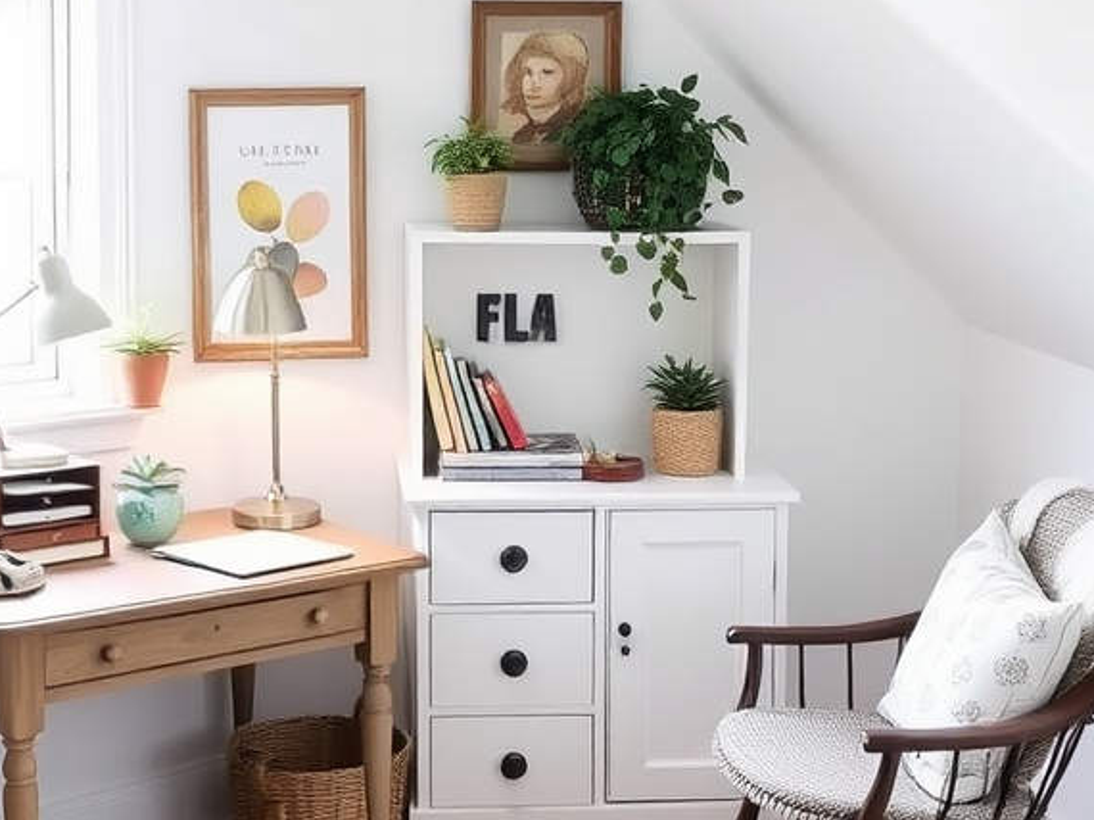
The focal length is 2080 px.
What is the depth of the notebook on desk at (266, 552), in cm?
386.7
